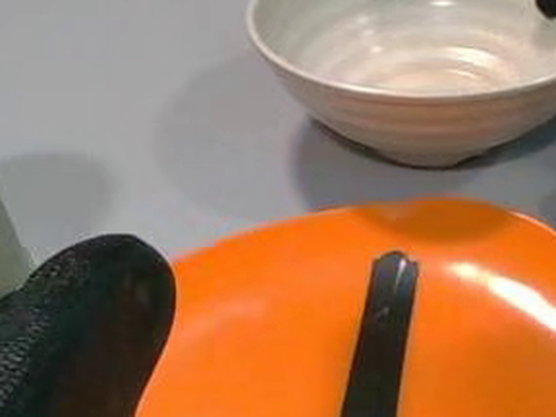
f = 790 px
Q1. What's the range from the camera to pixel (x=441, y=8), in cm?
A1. Somewhere near 39.0 centimeters.

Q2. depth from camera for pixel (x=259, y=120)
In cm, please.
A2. It's 39.3 centimeters away.

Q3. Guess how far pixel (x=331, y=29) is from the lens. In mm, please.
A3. Depth: 382 millimeters.

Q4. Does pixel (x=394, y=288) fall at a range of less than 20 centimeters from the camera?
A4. no

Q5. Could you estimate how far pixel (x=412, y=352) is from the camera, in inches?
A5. It's 10.3 inches away.

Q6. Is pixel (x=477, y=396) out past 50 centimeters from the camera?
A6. no

